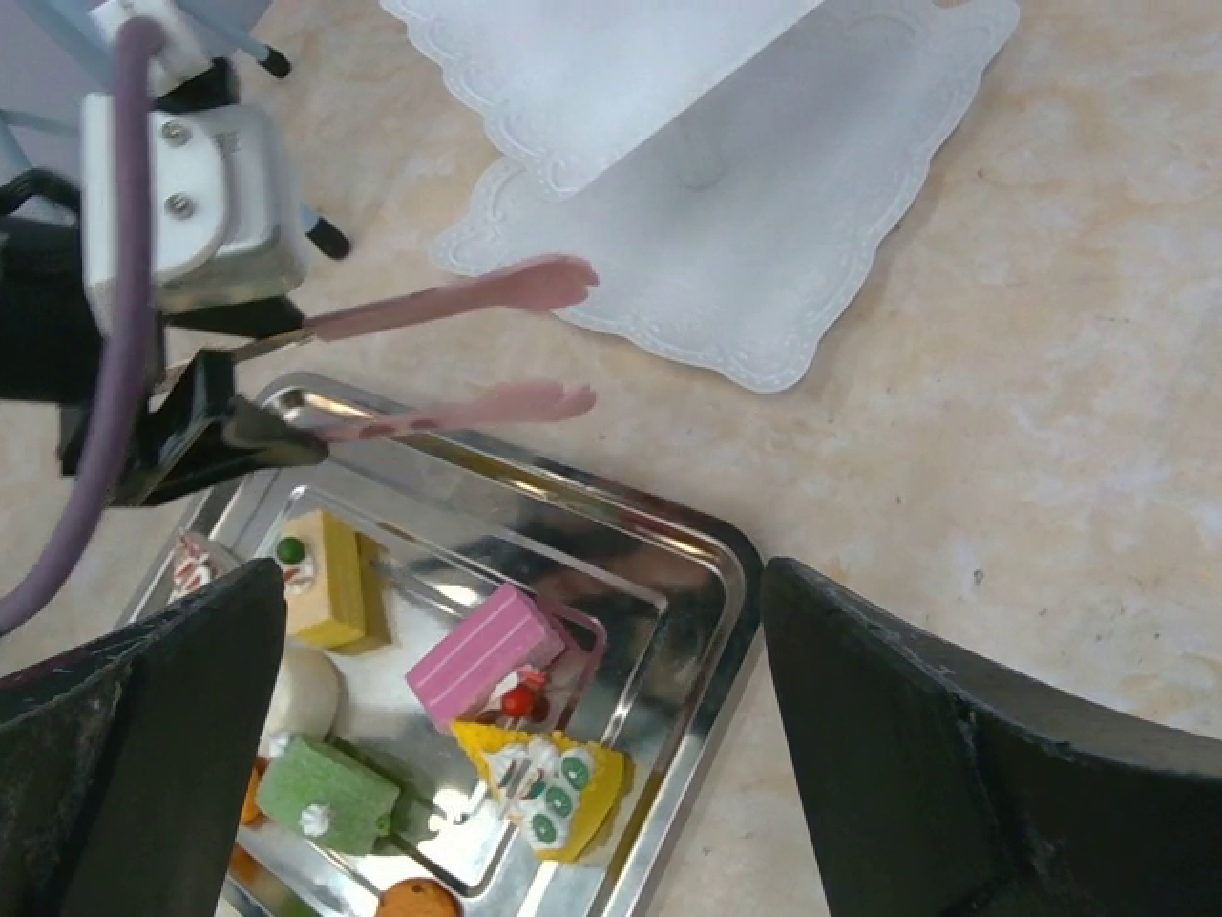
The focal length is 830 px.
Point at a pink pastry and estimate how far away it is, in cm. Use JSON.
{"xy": [506, 639], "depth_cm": 36.6}
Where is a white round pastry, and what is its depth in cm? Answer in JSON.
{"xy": [304, 702], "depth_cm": 40.2}
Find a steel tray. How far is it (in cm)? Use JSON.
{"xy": [485, 516], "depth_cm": 43.3}
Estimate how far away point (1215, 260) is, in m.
0.342
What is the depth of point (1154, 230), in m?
0.357
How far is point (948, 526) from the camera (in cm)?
34.0
